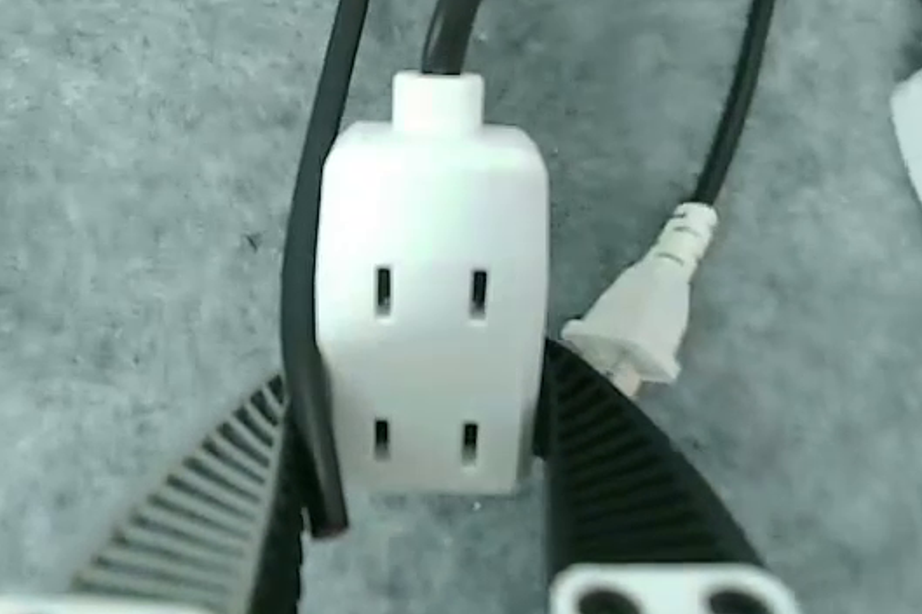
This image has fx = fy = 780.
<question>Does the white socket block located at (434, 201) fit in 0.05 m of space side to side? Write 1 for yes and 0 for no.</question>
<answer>1</answer>
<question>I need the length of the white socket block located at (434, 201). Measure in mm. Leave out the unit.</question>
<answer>59</answer>
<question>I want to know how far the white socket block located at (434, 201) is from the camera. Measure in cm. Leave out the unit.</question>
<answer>10.5</answer>
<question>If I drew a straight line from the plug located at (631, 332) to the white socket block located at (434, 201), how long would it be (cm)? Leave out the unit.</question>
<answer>6.0</answer>
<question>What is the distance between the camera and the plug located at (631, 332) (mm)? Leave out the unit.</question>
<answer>146</answer>
